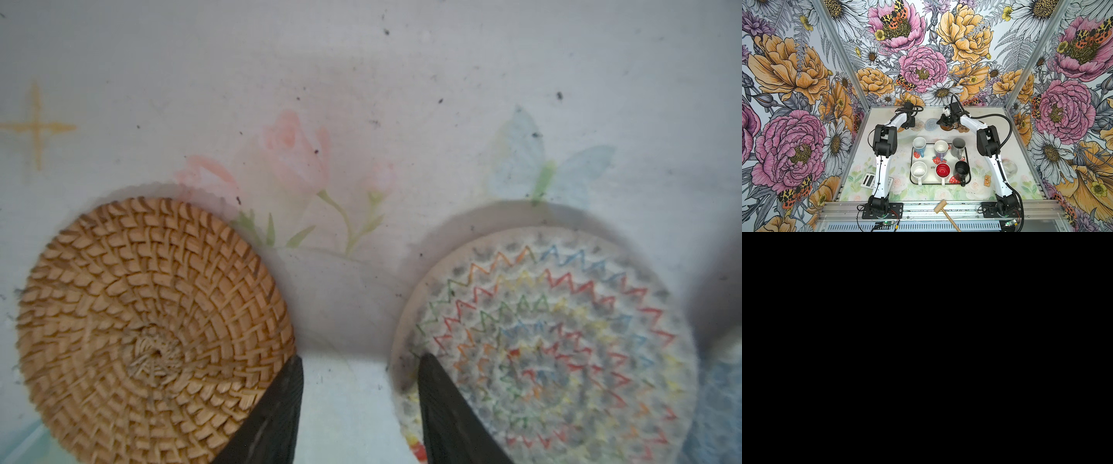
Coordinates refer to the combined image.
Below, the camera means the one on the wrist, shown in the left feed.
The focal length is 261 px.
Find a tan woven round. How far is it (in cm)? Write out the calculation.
Location: (153, 329)
Edge pixels: (59, 443), (230, 226)
Apparent span = √((230 - 59)² + (443 - 226)²) = 276 px
True span ≈ 10.9 cm
Depth = focal length × true span / apparent span = 261 × 10.9 / 276 = 10.3 cm
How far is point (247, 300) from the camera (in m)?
0.10
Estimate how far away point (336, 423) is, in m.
0.10
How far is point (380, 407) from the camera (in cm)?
10.3
